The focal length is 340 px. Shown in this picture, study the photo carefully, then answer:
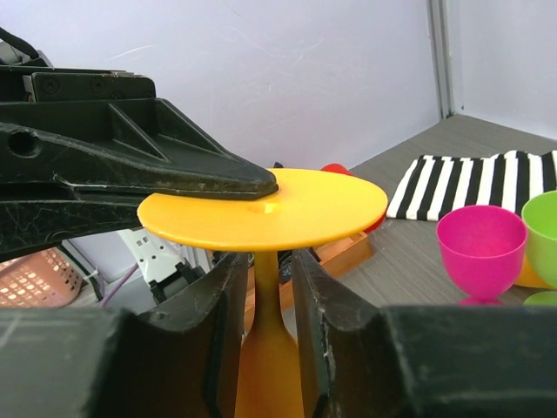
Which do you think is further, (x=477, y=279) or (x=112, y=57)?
(x=112, y=57)

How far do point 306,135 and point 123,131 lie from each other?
744 millimetres

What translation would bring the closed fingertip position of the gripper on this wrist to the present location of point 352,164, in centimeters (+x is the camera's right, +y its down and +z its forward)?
(21.7, -15.0, 77.8)

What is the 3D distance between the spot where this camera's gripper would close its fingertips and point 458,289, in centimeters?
45.3

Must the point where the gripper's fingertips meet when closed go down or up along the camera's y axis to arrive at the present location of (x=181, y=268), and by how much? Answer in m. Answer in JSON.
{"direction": "down", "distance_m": 0.068}

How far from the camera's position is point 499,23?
0.687m

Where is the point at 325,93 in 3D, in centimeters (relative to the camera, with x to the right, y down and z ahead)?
(12.5, -28.6, 81.7)

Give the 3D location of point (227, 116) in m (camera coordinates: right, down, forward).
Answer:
(-0.105, -0.219, 0.773)

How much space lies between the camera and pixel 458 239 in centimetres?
40.6

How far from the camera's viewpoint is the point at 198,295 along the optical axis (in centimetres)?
8.9

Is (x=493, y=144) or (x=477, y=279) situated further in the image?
(x=493, y=144)

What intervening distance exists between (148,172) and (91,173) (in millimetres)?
19

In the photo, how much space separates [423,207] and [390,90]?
37.1 cm

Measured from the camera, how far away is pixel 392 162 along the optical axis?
32.37 inches

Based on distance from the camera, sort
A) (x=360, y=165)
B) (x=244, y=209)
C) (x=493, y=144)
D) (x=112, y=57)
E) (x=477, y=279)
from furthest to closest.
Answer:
(x=360, y=165)
(x=493, y=144)
(x=112, y=57)
(x=477, y=279)
(x=244, y=209)

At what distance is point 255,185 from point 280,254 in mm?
508

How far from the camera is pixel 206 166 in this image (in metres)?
0.120

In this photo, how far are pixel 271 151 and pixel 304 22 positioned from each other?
293 millimetres

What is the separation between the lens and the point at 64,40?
624mm

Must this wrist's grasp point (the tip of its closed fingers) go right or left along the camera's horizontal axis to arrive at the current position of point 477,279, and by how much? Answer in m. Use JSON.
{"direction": "right", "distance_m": 0.217}

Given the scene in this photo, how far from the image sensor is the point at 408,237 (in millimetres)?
615

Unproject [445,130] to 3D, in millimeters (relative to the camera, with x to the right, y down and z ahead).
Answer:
(429, -207, 851)

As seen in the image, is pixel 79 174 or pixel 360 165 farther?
pixel 360 165

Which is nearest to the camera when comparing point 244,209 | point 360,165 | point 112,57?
point 244,209

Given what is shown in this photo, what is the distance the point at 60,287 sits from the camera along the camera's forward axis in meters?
0.819

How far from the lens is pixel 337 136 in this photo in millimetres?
876

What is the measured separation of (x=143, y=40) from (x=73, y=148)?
2.176 feet
